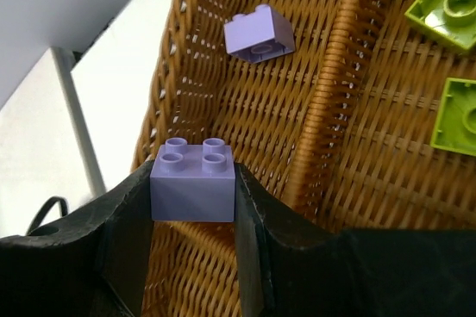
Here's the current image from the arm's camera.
**Question:** To place a caption next to the green lego near (454, 133) inside the gap between the green lego near (454, 133) and the gripper, should it sit to the right or left of the green lego near (454, 133)?
**Answer:** left

**Question:** Would it be wrong to deny that the green lego near (454, 133) is to the right of the purple lego near (191, 176), from the camera's perspective?
**Answer:** yes

